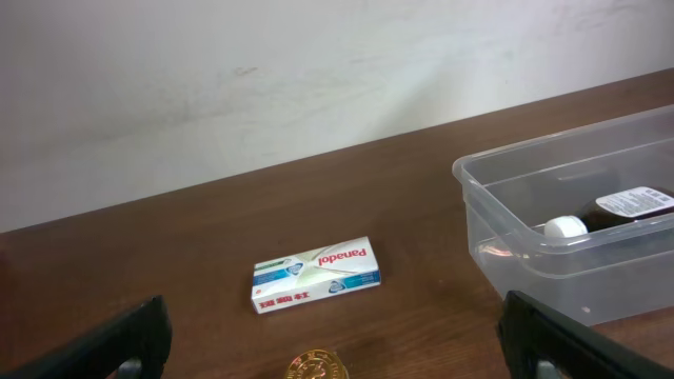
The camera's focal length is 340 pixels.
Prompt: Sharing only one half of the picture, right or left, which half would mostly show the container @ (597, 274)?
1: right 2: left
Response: 1

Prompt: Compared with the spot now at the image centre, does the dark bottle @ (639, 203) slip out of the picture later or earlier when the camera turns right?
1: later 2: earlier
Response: 1

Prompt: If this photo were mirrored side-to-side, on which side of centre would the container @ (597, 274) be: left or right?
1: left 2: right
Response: 1

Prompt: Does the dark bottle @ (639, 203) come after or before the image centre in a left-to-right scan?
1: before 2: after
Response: 2

